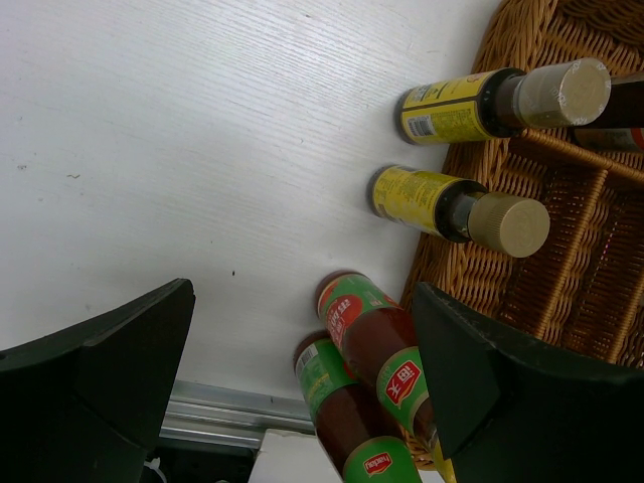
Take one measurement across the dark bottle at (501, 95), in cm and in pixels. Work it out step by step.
True size ≈ 3.5 cm
Edges: (497, 70), (508, 136)
Size in the image = √((508 - 497)² + (136 - 70)²) = 67 px
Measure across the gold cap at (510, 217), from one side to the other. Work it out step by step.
True size ≈ 2.6 cm
Edges: (500, 251), (518, 196)
Size in the image = √((518 - 500)² + (251 - 196)²) = 58 px
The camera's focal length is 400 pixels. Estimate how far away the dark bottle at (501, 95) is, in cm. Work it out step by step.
Distance from the camera = focal length · true size / size in the image = 400 · 3.5 / 67 = 20.9 cm
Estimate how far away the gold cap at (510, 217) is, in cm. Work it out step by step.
Distance from the camera = focal length · true size / size in the image = 400 · 2.6 / 58 = 17.9 cm
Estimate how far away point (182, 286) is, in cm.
14.1
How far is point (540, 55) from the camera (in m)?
0.32
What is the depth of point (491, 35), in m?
0.30
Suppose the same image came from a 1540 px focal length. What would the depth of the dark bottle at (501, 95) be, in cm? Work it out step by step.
Distance from the camera = focal length · true size / size in the image = 1540 · 3.5 / 67 = 80.4 cm
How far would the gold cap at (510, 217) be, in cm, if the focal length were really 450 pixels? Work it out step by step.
Distance from the camera = focal length · true size / size in the image = 450 · 2.6 / 58 = 20.2 cm
